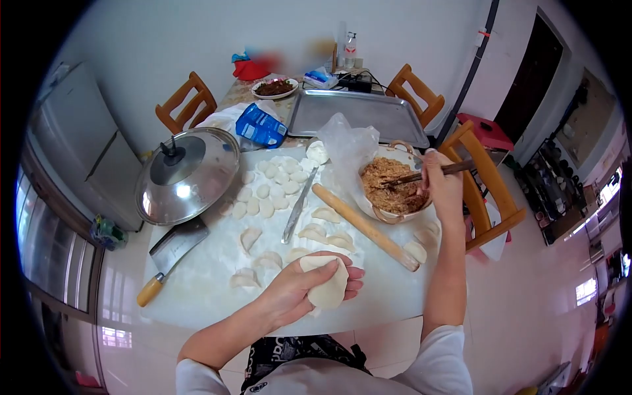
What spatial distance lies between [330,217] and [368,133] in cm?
19.0

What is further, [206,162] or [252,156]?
[252,156]

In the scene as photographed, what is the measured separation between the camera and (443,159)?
264 mm

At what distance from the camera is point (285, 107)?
711 millimetres

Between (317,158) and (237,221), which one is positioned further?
(317,158)

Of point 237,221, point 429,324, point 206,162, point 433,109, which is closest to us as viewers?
point 429,324

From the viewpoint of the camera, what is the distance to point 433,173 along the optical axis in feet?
0.862

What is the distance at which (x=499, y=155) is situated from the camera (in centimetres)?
109.6

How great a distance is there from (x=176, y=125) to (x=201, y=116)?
346mm

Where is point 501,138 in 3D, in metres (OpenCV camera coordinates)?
(1.328, -0.531, 1.043)

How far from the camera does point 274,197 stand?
452 millimetres

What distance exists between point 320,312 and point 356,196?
225 millimetres

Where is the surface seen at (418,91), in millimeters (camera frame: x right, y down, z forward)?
(446, -568, 794)

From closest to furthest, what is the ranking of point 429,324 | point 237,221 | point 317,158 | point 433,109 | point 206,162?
1. point 429,324
2. point 206,162
3. point 237,221
4. point 317,158
5. point 433,109

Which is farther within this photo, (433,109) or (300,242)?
(433,109)

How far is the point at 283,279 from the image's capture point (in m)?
0.240

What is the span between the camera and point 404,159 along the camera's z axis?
46.7cm

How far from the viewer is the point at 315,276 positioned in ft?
0.788

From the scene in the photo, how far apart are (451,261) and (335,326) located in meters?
0.233

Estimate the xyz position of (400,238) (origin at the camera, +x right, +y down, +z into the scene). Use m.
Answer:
(0.163, 0.067, 0.426)

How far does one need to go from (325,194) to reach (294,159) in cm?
15.1

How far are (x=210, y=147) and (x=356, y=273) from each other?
0.410 metres

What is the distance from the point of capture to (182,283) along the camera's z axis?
326mm
